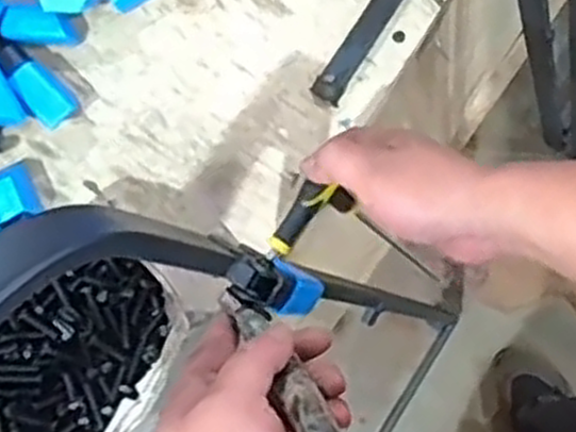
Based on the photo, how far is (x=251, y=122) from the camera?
678mm

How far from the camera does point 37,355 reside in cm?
64.4

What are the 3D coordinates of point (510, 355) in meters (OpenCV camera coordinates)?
(0.368, 0.231, 1.337)

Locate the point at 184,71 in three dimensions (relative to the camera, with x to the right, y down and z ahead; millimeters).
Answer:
(-83, -121, 697)

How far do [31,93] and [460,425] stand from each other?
920mm

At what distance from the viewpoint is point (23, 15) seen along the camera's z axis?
70.0 centimetres

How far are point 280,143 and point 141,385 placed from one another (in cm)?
20.7

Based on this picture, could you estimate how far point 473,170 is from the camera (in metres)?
0.465

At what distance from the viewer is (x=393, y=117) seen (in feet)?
2.830

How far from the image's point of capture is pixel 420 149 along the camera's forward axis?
19.10 inches

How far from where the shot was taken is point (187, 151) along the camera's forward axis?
687 mm

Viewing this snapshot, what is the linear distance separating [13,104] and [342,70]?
0.257 metres

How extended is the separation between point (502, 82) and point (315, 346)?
0.974 m

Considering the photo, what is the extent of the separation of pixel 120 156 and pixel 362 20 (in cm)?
22.6

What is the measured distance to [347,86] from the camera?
2.158 feet

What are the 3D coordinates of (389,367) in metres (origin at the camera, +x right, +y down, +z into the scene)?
(0.170, 0.246, 1.365)

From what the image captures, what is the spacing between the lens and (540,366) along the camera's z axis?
1.316 meters

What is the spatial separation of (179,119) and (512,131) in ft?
2.888
